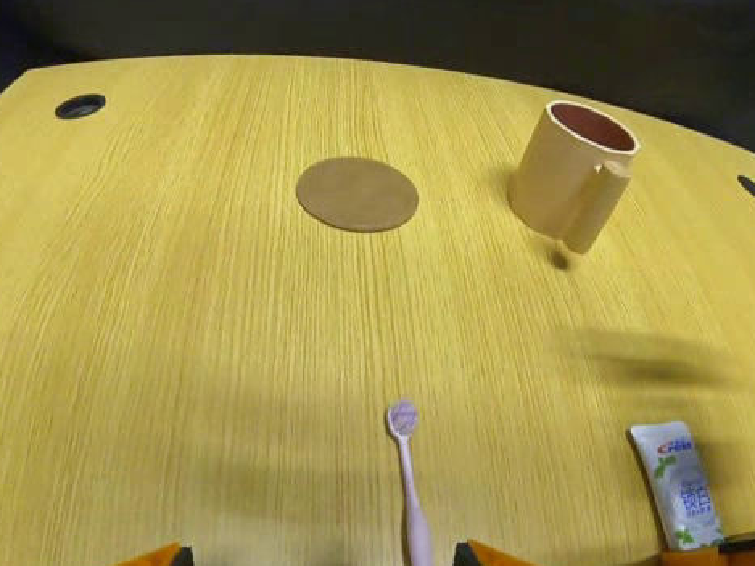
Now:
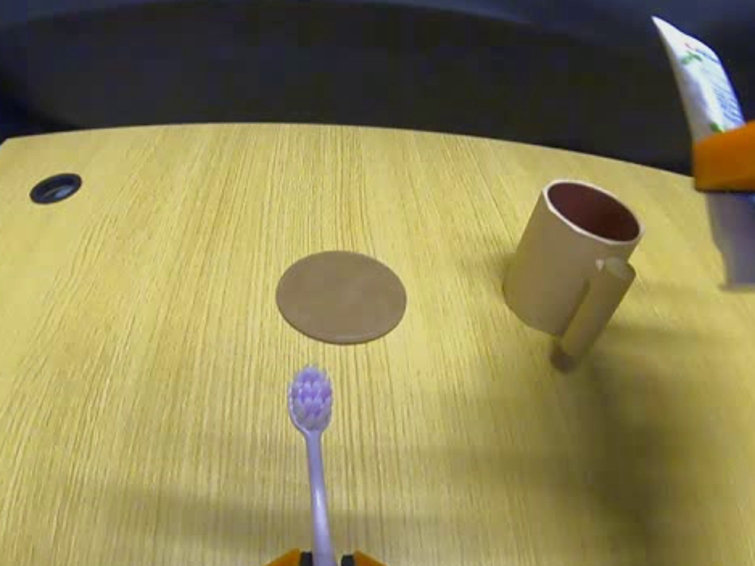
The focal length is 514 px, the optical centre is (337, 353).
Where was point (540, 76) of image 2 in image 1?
[545, 24]
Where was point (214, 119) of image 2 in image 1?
[234, 56]
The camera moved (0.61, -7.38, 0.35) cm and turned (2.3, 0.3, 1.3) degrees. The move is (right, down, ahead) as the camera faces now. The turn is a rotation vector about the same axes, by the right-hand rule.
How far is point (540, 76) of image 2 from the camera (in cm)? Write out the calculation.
Match in image 1: (545, 24)
Lens distortion: too large to triangulate
Depth by eye ~ 47.0 cm
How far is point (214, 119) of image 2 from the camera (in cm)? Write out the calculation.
Match in image 1: (234, 56)
Lens distortion: too large to triangulate
Depth by eye ~ 51.2 cm
